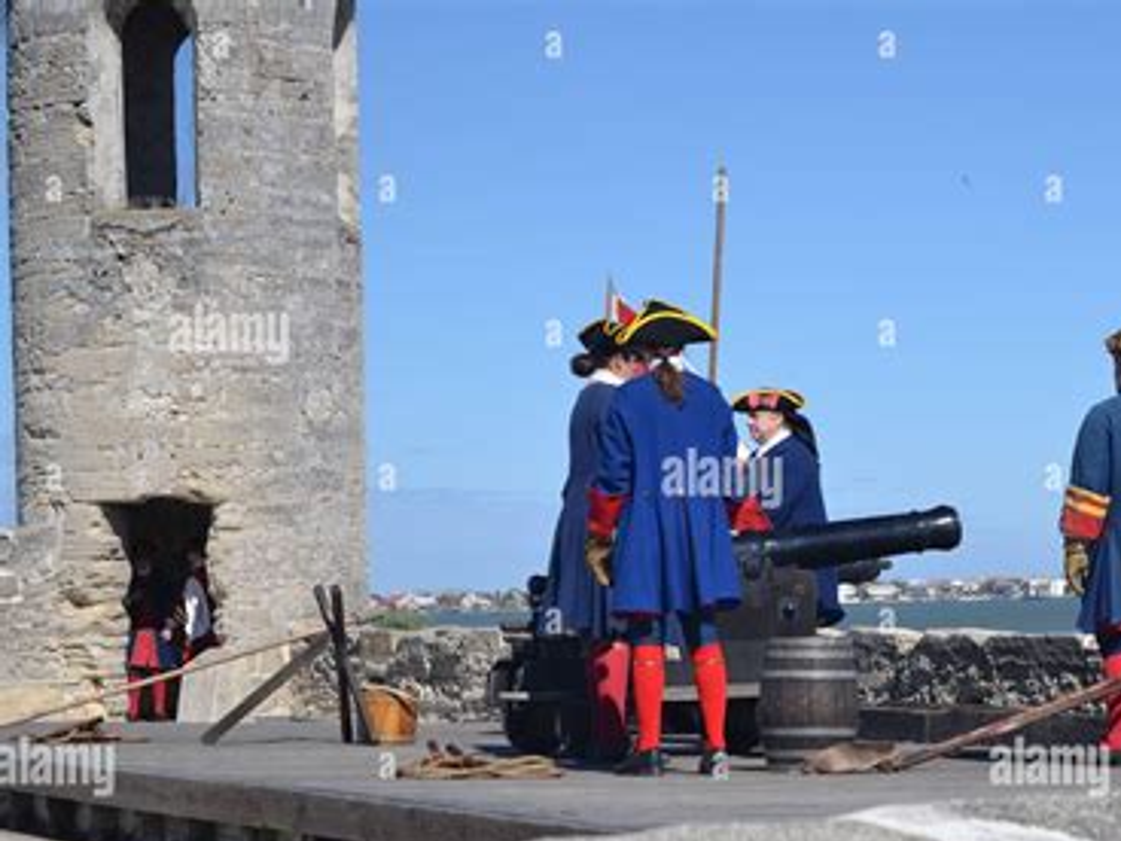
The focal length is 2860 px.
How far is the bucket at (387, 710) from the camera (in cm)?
1472.7
